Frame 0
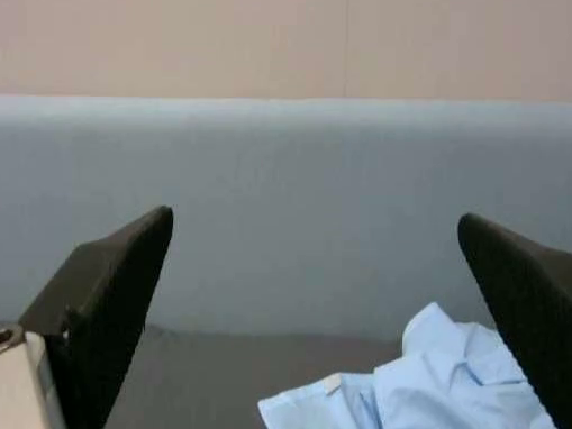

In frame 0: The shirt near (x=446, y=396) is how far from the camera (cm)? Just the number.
49.3

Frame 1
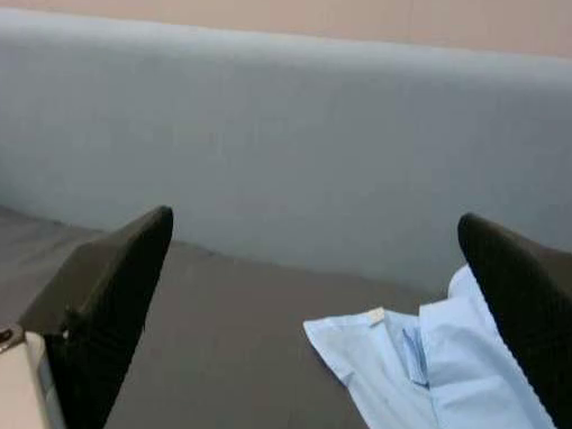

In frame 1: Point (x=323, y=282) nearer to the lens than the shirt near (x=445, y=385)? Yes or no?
No.

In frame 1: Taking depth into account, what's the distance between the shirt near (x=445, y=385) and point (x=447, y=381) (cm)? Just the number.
0.6

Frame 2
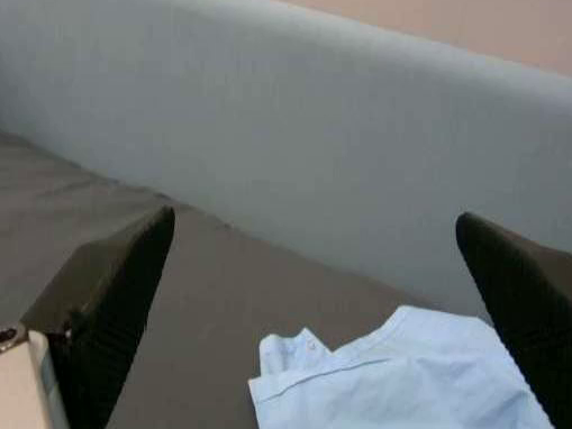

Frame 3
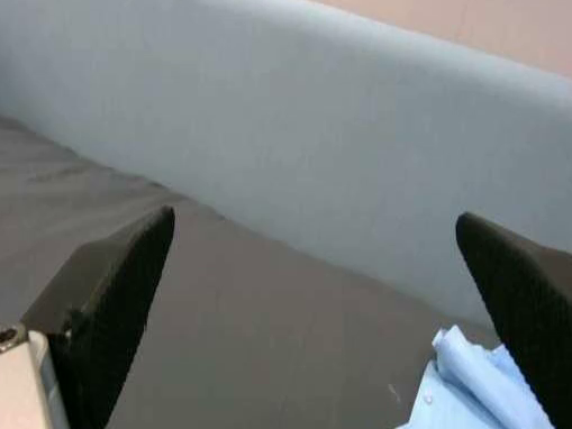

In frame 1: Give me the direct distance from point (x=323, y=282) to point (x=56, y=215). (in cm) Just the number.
69.4

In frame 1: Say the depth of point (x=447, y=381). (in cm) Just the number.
49.8

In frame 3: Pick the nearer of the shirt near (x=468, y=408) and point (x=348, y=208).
shirt near (x=468, y=408)

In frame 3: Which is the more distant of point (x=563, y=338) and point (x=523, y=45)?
point (x=523, y=45)

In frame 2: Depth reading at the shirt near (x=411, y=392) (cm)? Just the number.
47.4

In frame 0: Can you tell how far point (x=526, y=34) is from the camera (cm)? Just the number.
68.7

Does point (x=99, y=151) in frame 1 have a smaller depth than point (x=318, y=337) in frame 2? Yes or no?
No.

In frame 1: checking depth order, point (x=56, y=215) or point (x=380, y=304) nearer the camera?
point (x=380, y=304)

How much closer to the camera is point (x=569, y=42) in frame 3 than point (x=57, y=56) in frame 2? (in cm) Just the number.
21.7

